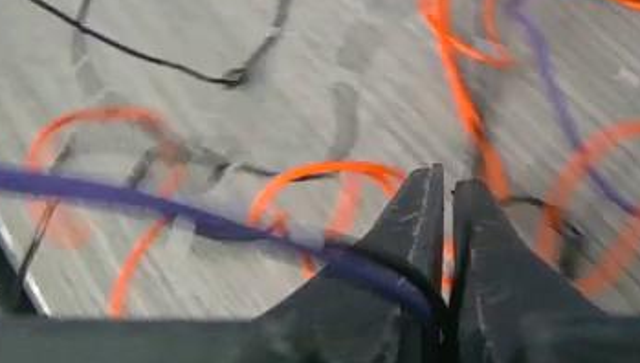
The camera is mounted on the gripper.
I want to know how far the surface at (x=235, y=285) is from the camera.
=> 0.231 meters
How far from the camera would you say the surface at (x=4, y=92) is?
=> 0.289 meters
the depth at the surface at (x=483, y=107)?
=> 0.198 meters
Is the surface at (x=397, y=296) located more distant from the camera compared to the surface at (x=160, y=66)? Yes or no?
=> No
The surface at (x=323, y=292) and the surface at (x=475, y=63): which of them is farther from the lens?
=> The surface at (x=475, y=63)
